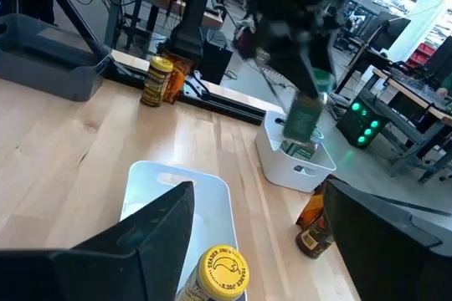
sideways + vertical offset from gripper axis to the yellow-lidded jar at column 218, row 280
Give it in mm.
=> Left: 21mm, then down: 138mm
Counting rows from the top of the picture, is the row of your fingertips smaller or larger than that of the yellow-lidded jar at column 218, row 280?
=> Smaller
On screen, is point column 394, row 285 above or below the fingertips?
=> Below
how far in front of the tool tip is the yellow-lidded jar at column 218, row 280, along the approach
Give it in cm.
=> 8.8cm
